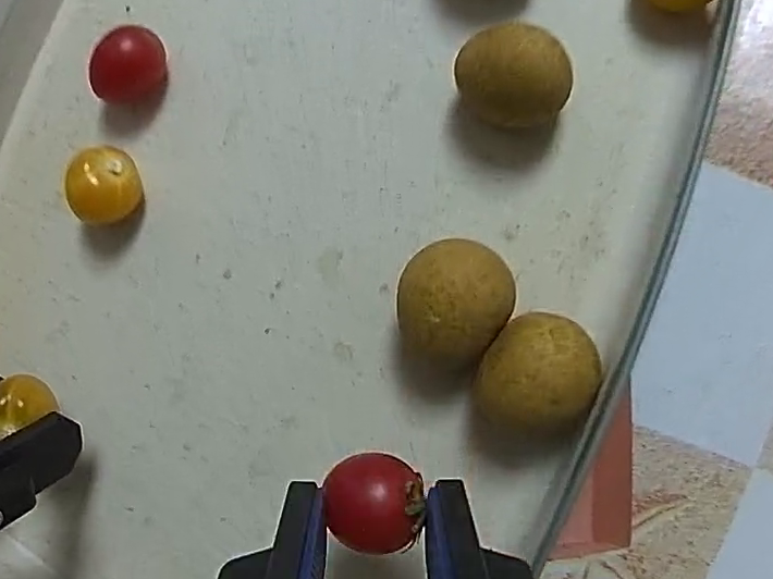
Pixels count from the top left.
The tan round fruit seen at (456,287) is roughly 1.0in across.
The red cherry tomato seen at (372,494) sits 4.9in from the camera.
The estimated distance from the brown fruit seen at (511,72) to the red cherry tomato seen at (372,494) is 3.7in.
